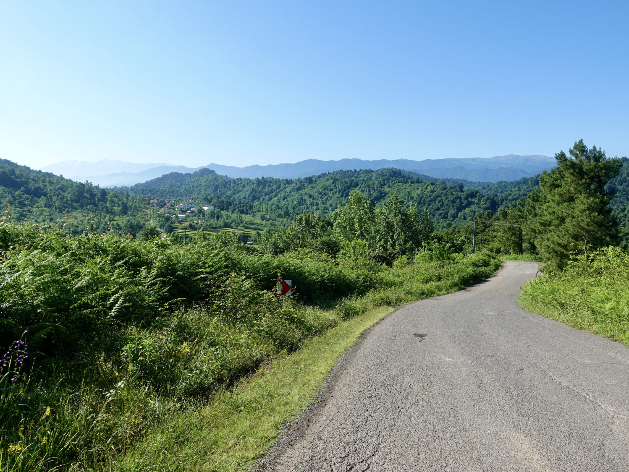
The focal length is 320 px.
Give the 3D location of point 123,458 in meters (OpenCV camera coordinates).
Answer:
(-1.79, 2.09, 3.03)

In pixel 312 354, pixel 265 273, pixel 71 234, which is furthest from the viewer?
pixel 265 273

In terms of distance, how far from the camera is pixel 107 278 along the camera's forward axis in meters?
6.40

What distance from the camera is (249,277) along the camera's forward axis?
12075 mm

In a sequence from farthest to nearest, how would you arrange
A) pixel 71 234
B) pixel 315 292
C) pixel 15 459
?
pixel 315 292
pixel 71 234
pixel 15 459

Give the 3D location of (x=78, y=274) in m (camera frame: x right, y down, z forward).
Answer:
(-4.58, 0.76, 6.29)

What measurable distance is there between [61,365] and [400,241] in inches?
1847

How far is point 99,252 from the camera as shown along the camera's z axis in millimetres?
8501

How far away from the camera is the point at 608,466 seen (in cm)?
298

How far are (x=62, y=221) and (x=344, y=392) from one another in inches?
413

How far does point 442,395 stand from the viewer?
15.2 ft

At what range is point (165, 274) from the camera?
8.92m

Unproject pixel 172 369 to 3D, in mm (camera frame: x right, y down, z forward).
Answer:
(-2153, 2033, 4919)

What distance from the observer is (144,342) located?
489 centimetres

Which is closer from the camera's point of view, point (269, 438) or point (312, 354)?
point (269, 438)

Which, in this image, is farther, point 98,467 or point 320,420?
point 320,420

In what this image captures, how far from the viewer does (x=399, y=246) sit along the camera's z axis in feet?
158

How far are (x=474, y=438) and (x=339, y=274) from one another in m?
13.7

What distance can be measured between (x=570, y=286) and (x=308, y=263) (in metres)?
11.1

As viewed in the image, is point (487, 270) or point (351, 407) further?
point (487, 270)

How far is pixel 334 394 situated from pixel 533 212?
65506 millimetres

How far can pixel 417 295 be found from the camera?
63.2ft

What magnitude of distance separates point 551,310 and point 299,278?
32.9 ft
